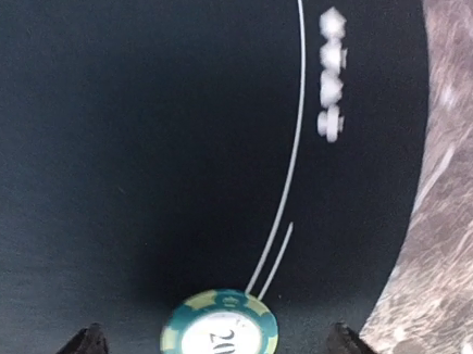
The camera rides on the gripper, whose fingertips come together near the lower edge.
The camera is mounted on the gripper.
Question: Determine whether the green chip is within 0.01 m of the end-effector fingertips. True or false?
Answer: False.

